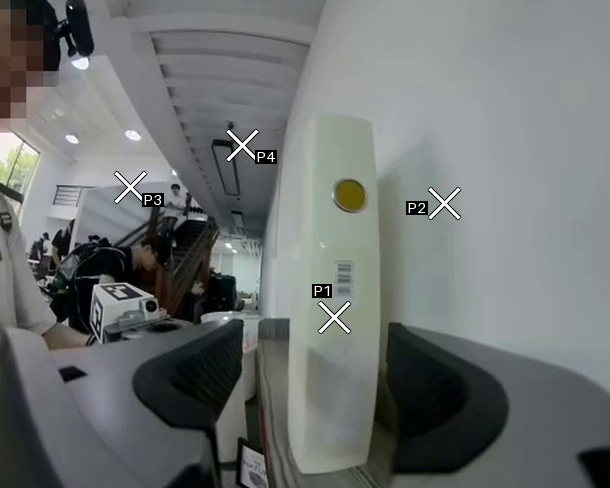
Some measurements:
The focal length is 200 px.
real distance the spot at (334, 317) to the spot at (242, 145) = 265.0 centimetres
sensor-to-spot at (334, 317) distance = 12.4 centimetres
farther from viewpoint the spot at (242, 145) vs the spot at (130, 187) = the spot at (130, 187)
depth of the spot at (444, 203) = 15.1 centimetres
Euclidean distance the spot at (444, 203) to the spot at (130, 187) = 548.3 centimetres
